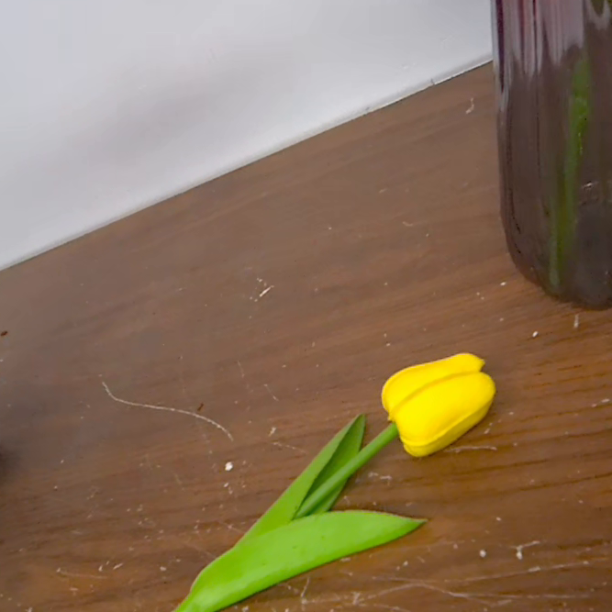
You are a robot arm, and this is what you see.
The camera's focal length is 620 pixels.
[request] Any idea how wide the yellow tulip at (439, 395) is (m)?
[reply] My estimate is 0.042 m.
